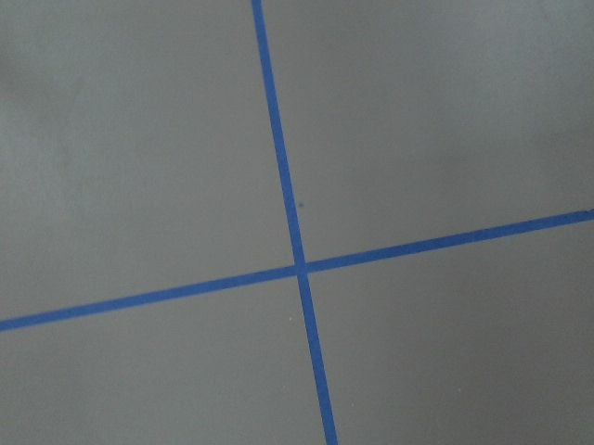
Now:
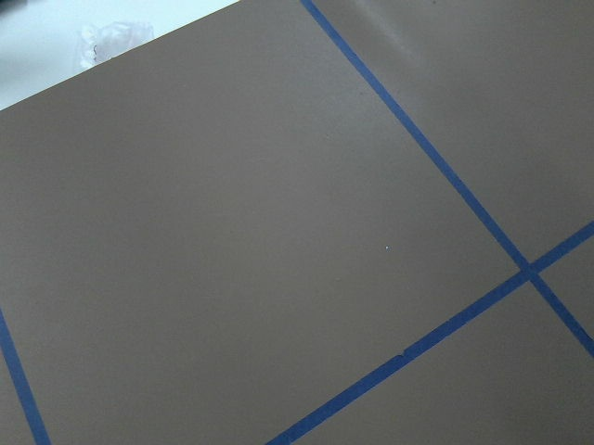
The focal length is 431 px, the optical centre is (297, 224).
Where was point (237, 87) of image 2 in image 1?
out of view
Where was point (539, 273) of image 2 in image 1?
out of view
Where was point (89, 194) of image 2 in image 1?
[329, 39]
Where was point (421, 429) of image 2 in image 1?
[564, 295]
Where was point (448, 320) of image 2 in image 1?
out of view
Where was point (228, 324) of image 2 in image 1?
[423, 172]
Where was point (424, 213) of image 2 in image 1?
out of view
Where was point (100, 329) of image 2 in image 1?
[321, 147]
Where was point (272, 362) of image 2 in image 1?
[453, 209]
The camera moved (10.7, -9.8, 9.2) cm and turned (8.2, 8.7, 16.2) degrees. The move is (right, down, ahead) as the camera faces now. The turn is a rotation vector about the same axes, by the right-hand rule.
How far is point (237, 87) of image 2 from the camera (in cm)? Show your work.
In image 1: out of view, so can't triangulate
Estimated depth: about 44.0 cm
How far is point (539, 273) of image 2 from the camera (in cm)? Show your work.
In image 1: out of view, so can't triangulate
Estimated depth: about 37.5 cm
